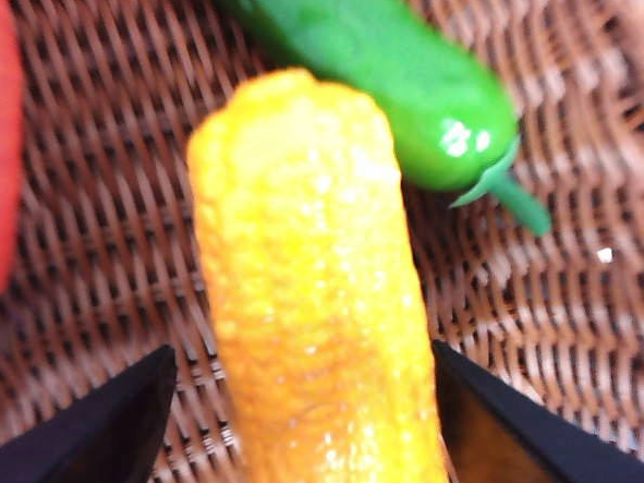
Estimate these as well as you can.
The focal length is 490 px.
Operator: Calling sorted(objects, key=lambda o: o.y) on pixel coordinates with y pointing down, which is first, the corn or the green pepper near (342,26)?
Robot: The green pepper.
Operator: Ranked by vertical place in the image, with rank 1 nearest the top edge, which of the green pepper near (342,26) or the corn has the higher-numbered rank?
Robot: The corn.
